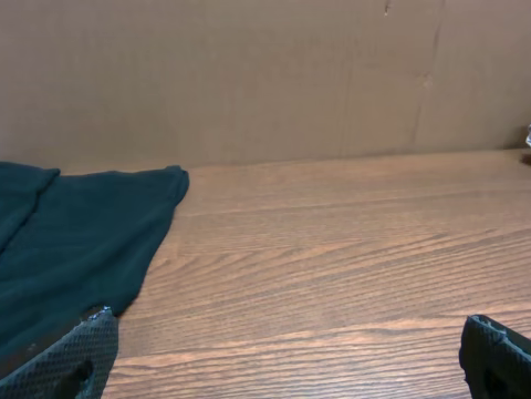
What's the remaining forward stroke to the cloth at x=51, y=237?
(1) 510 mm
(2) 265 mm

2

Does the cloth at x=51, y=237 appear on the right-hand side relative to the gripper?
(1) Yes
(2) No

2

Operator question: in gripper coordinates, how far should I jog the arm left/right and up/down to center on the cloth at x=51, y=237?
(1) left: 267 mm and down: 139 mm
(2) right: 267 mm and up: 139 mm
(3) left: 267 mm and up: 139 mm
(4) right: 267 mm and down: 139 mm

1

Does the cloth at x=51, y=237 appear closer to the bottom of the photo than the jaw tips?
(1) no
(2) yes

1

